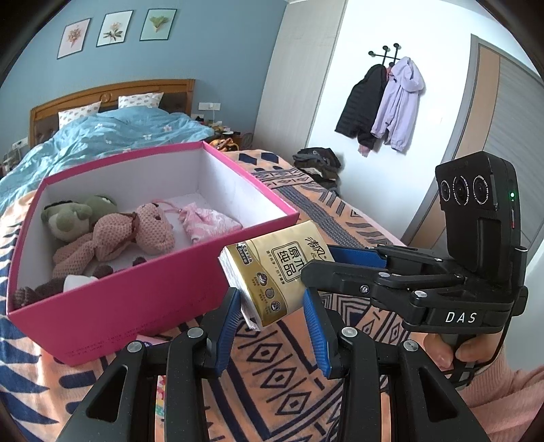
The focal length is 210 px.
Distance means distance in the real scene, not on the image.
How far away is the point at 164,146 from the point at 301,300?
0.308 metres

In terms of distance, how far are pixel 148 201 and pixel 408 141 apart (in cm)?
148.8

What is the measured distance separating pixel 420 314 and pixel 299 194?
423 mm

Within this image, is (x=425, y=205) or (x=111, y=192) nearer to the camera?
(x=111, y=192)

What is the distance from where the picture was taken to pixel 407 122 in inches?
38.72

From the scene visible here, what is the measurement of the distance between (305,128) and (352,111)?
55.1 centimetres

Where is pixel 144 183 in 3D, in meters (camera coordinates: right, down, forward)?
(-0.216, -0.095, 0.293)

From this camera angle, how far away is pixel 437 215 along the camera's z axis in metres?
1.079

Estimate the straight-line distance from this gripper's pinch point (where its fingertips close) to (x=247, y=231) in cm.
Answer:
6.3

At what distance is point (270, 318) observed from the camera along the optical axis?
113 mm

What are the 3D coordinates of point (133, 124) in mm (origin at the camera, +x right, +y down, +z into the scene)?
(-1031, -853, 1111)

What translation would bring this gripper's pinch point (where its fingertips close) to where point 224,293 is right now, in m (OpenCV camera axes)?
(-0.052, 0.022, 0.083)

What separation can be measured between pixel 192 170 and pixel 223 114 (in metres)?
2.102

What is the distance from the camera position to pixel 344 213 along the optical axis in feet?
1.506

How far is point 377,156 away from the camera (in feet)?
4.301

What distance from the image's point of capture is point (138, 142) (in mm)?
961

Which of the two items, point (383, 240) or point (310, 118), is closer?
point (383, 240)

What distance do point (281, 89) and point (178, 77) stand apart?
106.8 cm

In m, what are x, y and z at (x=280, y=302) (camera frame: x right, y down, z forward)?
(0.004, 0.036, 0.118)

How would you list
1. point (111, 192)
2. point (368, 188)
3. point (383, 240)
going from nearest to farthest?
point (111, 192) → point (383, 240) → point (368, 188)

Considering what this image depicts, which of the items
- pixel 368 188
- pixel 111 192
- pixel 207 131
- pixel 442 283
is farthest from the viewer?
pixel 368 188

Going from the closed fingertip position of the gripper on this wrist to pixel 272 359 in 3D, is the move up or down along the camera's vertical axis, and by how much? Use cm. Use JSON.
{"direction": "down", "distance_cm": 8.9}

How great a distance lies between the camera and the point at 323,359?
0.069 meters

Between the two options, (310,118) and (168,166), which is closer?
(168,166)

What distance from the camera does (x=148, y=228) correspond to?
0.712 ft

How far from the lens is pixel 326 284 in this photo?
11.7cm

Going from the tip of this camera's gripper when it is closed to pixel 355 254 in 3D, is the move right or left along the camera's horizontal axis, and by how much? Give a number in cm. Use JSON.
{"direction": "right", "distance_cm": 6.4}
